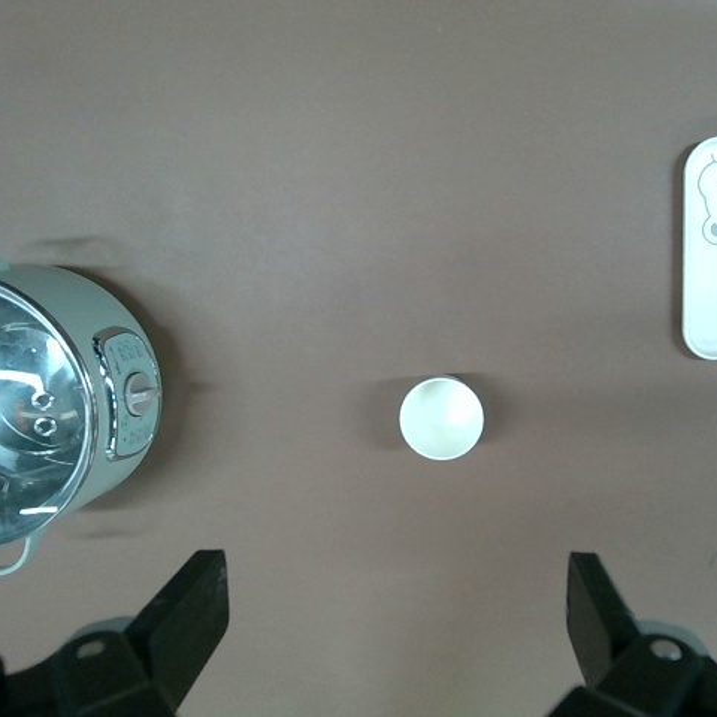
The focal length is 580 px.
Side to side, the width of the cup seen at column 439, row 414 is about 8.0 centimetres.
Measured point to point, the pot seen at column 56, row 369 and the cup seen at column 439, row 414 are 36.6 centimetres apart.
